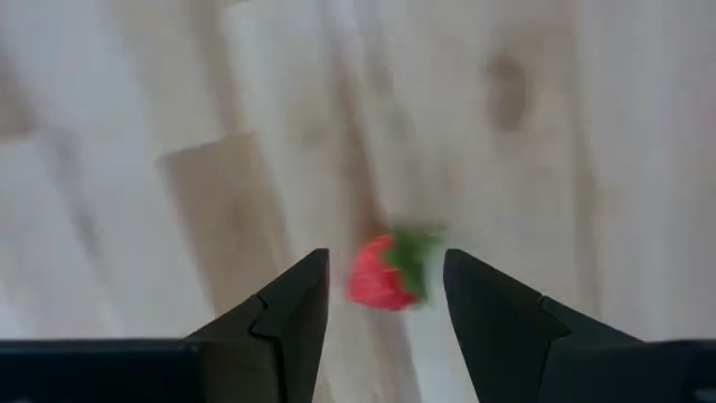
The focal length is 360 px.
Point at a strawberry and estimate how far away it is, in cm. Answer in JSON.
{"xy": [386, 279], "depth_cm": 15.4}
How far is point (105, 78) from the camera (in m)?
0.144
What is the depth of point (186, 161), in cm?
15.2
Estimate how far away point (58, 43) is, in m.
0.140
